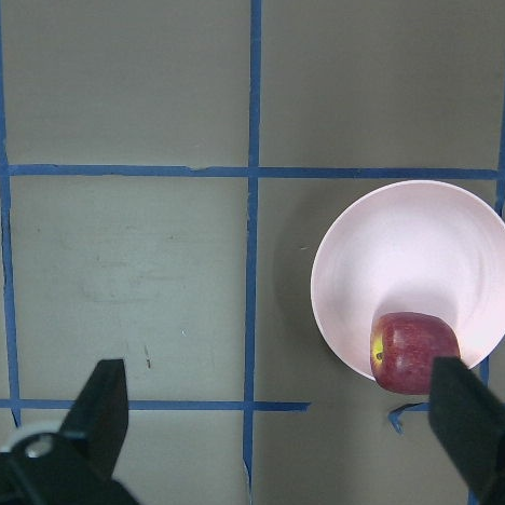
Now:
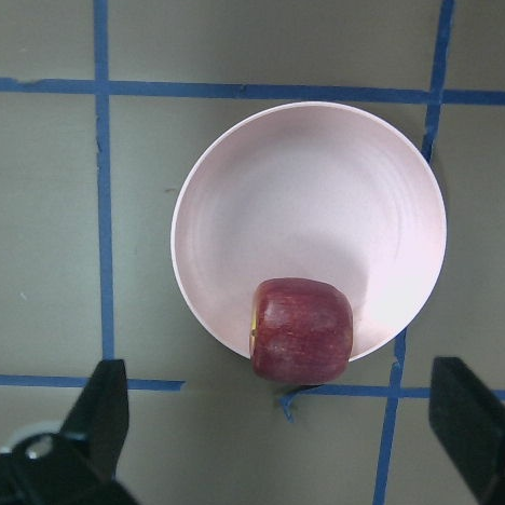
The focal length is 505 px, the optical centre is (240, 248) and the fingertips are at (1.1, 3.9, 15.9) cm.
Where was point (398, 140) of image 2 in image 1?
[480, 206]
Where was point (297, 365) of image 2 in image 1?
[422, 376]
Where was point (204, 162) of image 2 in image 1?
[335, 226]
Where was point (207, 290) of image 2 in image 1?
[336, 324]
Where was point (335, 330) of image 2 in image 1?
[448, 349]
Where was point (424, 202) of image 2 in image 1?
[501, 252]
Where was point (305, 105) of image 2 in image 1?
[411, 182]
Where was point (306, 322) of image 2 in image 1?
[427, 342]
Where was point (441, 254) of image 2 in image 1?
out of view
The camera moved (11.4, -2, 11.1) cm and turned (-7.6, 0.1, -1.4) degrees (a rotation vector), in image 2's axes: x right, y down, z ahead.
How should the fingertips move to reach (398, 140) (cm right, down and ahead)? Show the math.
In image 1: (480, 206)
Lens distortion: small
With the camera's turn undone = (480, 206) rotated by (7.6, -0.1, 1.4) degrees = (485, 144)
Parallax in x = 485 - 398 = 87 px
Pixels from centre = 485 - 240 = 245 px
Depth = (focal length · move right - pixels from centre · move ahead) / parallax = (505 · 11.4 - 245 · 11.1) / 87 = (5757 - 2719.5) / 87 = 3037.5 / 87 = 34.9 cm
Right of the camera = (x - centre x) · depth / focal length = (398 - 240) · 34.9 / 505 = 10.9 cm
Down from the camera = (y - centre y) · depth / focal length = (140 - 248) · 34.9 / 505 = -7.5 cm
Offset = (right, down, depth) - fingertips = (10.9, -7.5, 34.9) - (1.1, 3.9, 15.9) = (9.8, -11.4, 19.0) cm
Would closing now pinch that exact spot? no
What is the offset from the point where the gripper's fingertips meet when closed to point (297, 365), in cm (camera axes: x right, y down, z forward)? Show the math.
In image 1: (422, 376)
Lens distortion: small
With the camera's turn undone = (422, 376) rotated by (7.6, -0.1, 1.4) degrees = (414, 311)
Parallax in x = 414 - 297 = 117 px
Pixels from centre = 414 - 240 = 174 px
Depth = (focal length · move right - pixels from centre · move ahead) / parallax = (505 · 11.4 - 174 · 11.1) / 117 = (5757 - 1931.4) / 117 = 3825.6 / 117 = 32.7 cm
Right of the camera = (x - centre x) · depth / focal length = (297 - 240) · 32.7 / 505 = 3.7 cm
Down from the camera = (y - centre y) · depth / focal length = (365 - 248) · 32.7 / 505 = 7.6 cm
Offset = (right, down, depth) - fingertips = (3.7, 7.6, 32.7) - (1.1, 3.9, 15.9) = (2.6, 3.7, 16.8) cm
Would closing now pinch that exact spot? no
